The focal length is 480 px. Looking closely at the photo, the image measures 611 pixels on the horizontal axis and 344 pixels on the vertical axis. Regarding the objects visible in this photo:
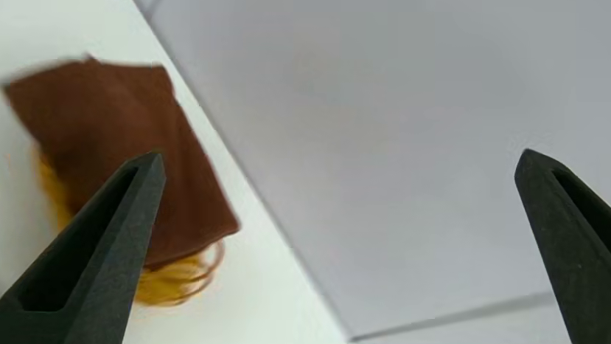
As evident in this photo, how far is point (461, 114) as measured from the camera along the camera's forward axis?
344 millimetres

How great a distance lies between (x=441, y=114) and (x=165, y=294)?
0.256 meters

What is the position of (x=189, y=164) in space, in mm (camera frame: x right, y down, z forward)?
(-101, -6, 417)

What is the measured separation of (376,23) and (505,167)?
140 millimetres

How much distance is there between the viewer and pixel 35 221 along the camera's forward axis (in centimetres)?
37.1

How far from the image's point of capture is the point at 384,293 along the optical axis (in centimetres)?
45.2

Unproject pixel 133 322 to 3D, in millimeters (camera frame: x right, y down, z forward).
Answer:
(-140, 123, 381)

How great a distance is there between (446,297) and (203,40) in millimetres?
336

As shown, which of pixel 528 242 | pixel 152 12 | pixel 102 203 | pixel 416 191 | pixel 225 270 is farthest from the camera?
pixel 152 12

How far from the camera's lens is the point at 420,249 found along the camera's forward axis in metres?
0.407

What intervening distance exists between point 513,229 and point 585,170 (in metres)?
0.067

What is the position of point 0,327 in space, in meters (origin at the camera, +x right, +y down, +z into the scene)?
(-0.044, 0.023, 0.067)

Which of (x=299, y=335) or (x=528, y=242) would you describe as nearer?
(x=528, y=242)

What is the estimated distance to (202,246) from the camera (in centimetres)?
39.4

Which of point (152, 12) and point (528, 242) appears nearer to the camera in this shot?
point (528, 242)

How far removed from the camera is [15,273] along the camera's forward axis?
348mm

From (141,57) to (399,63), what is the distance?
11.08 inches

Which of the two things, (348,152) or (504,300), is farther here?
(348,152)

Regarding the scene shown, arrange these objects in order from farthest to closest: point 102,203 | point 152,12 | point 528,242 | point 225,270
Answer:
1. point 152,12
2. point 225,270
3. point 528,242
4. point 102,203

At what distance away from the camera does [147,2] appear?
512 millimetres

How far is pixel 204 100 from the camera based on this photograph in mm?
514

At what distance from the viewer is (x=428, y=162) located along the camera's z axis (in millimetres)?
374

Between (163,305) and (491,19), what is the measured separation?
32.4 cm
